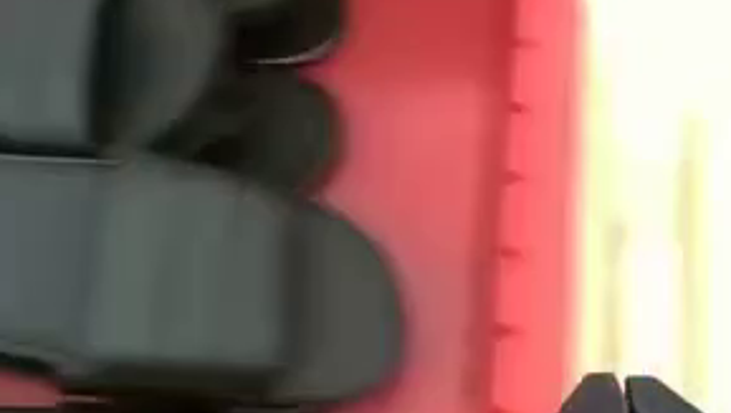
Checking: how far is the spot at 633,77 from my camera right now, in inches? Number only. 21.8
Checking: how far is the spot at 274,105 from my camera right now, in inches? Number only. 20.2
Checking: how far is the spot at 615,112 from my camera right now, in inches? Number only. 21.4
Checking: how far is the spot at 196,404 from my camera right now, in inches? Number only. 17.0
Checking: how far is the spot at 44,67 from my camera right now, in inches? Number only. 16.6
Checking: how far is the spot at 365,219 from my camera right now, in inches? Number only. 20.3
